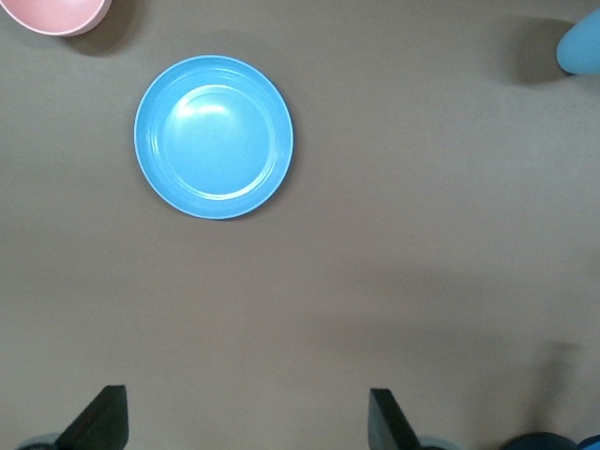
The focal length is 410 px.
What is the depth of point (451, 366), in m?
0.602
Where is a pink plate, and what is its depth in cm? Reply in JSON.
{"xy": [53, 13], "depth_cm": 48.9}
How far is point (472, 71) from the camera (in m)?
0.513
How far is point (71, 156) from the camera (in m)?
0.545
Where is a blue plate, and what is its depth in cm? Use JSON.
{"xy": [214, 129], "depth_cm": 53.0}
